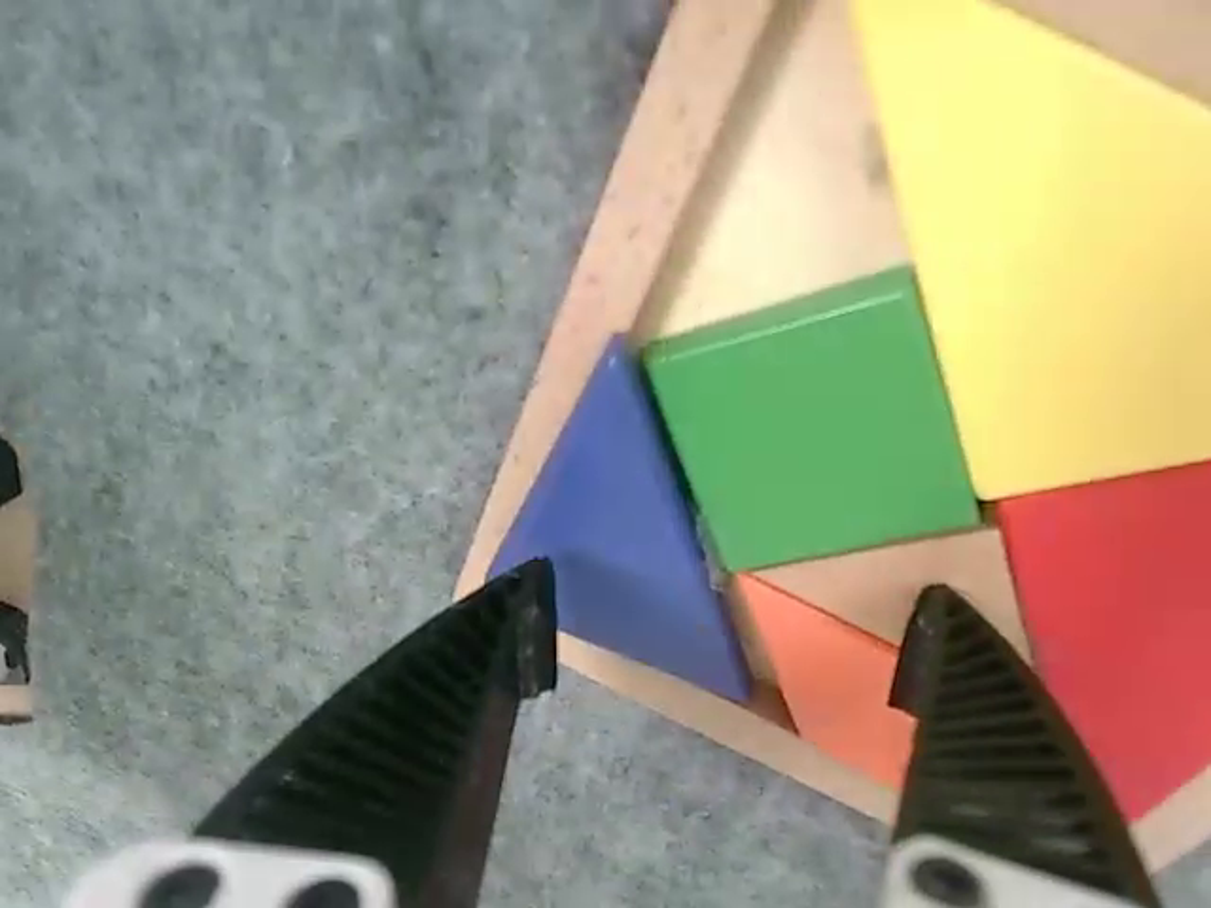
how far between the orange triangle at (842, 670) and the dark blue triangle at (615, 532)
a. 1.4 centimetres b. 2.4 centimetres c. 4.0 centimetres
c
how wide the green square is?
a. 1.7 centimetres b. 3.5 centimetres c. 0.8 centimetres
b
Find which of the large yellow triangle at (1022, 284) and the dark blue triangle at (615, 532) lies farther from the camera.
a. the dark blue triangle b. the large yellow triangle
a
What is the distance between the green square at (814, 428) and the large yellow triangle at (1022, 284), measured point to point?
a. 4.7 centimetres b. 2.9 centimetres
b
